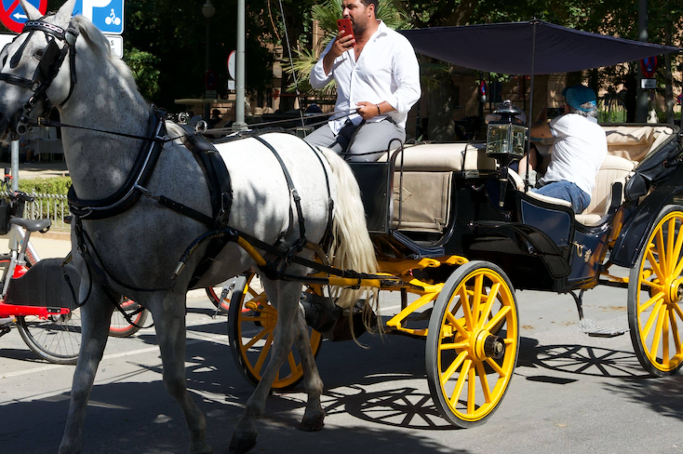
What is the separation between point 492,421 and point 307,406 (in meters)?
1.18

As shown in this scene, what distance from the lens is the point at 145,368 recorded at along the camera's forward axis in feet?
27.7

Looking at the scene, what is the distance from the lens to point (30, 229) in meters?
8.70

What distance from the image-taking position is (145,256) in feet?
17.9

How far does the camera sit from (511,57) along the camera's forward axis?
8.96 m

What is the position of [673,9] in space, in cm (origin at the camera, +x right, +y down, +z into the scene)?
(646, -428, 2156)

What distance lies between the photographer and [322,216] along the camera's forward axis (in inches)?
259

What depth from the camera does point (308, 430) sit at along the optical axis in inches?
267

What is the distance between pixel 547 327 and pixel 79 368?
19.5ft

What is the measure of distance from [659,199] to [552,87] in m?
28.3

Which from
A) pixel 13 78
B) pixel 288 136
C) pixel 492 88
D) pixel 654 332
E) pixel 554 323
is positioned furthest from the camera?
pixel 492 88

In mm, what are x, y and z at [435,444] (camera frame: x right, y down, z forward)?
(542, 1260, 6530)

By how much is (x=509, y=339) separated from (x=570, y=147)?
1.76m

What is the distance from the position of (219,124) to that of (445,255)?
26.5 metres

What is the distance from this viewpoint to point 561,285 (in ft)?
25.4

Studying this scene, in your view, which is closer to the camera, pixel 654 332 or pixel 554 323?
pixel 654 332

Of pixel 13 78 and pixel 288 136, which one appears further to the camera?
pixel 288 136

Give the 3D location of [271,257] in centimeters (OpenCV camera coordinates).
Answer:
(-40, 17, 617)

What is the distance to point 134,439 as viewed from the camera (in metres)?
6.45

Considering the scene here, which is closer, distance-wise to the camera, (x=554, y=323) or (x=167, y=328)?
(x=167, y=328)

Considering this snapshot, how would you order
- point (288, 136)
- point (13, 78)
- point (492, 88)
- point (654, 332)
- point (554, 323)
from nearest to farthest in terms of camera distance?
point (13, 78) < point (288, 136) < point (654, 332) < point (554, 323) < point (492, 88)

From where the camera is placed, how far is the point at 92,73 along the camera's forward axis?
5.39 meters

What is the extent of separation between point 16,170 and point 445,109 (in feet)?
65.0
